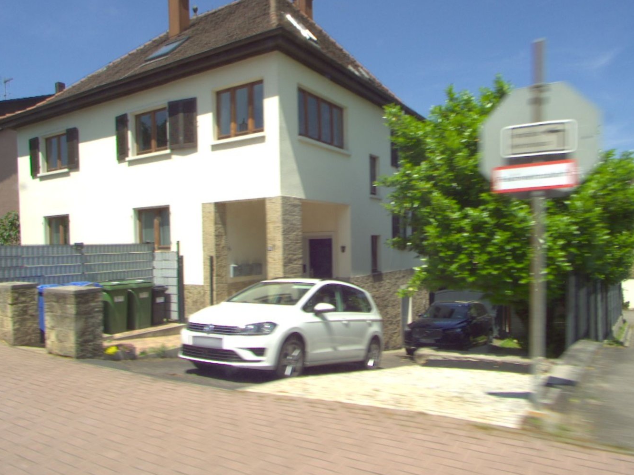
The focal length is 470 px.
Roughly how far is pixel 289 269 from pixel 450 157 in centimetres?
448

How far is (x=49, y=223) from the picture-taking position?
16.6 m

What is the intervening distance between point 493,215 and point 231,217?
7070mm

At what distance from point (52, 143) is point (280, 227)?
35.8 ft

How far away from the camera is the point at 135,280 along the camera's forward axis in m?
10.9

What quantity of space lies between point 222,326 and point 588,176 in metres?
4.56

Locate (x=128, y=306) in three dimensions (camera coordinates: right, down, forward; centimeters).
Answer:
(-425, 149, 1043)

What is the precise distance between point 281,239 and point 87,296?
16.4 ft

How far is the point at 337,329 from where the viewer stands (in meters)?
7.43

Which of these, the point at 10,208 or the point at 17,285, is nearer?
the point at 17,285

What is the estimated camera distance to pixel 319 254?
605 inches

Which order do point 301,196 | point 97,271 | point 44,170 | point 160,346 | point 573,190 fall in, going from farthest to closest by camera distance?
point 44,170 > point 301,196 > point 97,271 > point 160,346 > point 573,190

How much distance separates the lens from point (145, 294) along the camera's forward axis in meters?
10.6

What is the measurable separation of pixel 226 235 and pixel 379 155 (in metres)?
6.24

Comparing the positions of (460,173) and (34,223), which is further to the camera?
(34,223)

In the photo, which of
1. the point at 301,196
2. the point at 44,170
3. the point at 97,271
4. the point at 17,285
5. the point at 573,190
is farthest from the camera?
the point at 44,170

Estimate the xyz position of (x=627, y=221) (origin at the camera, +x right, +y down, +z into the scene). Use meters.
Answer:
(7.44, -0.36, 11.33)

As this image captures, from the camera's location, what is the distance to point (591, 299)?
11.5 metres

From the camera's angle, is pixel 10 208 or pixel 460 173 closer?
pixel 460 173

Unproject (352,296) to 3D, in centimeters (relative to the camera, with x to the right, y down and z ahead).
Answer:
(66, 107, 868)

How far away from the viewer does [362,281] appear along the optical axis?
14568 millimetres

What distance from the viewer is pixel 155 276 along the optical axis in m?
11.8

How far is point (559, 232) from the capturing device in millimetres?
8112
